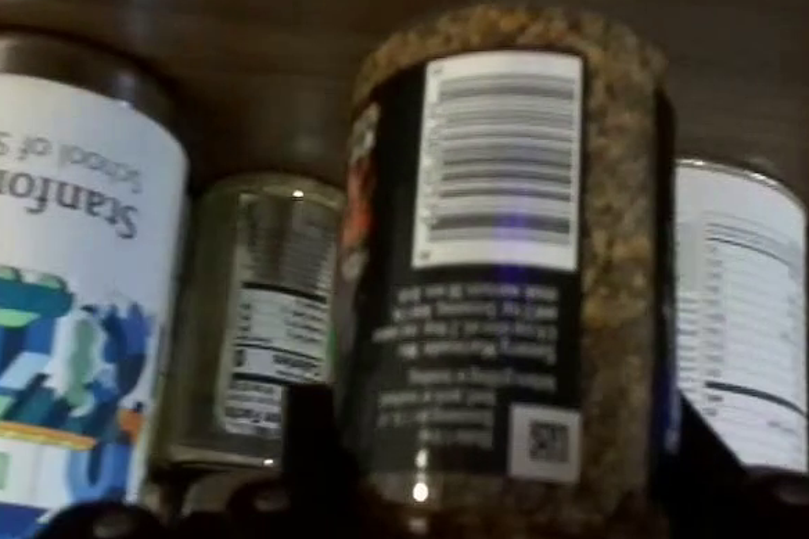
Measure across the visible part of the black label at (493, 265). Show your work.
Physical size ≈ 3.5 cm
Opposite edges: (342, 261), (577, 268)
Size in pixels = √((577 − 342)² + (268 − 261)²) = 235 px
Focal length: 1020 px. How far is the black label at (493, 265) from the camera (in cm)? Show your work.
Depth = focal length × physical size ÷ size in pixels = 1020 × 3.5 ÷ 235 = 15.2 cm
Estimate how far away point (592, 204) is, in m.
0.142
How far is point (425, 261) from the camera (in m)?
0.143
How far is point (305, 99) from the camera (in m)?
0.280
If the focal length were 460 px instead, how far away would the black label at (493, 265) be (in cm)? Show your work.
Depth = focal length × physical size ÷ size in pixels = 460 × 3.5 ÷ 235 = 6.9 cm
